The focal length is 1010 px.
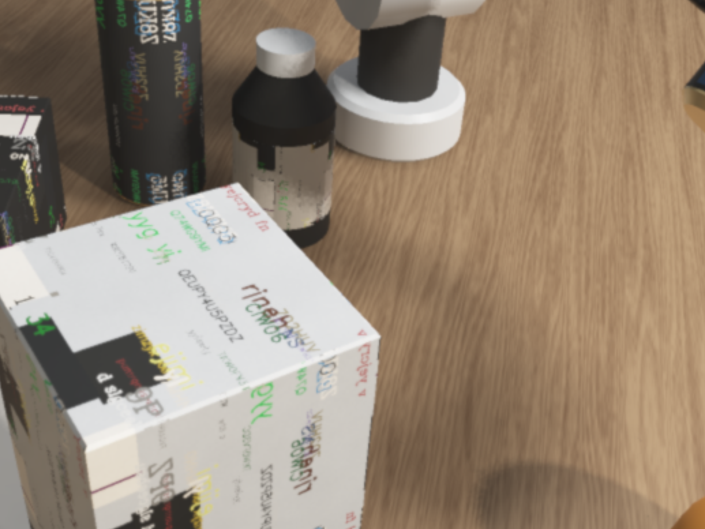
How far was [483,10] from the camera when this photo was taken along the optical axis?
0.853 meters

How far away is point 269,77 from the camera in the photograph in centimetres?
52.5

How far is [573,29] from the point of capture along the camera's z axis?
32.98 inches

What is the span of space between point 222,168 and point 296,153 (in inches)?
4.43

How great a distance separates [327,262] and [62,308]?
33.8cm

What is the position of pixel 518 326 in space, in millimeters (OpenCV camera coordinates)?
(89, 33, 537)

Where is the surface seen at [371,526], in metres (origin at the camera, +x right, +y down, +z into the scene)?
(0.008, 0.111, 0.430)

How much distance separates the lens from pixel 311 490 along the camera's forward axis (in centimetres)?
25.6

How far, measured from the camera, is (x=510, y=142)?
0.686m

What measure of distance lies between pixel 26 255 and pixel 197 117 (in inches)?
13.18

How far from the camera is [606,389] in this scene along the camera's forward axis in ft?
1.649

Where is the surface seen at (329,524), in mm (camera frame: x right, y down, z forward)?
(-6, 69, 270)

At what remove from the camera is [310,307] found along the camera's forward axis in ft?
0.793

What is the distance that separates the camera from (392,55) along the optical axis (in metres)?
0.627

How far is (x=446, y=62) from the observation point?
773 mm
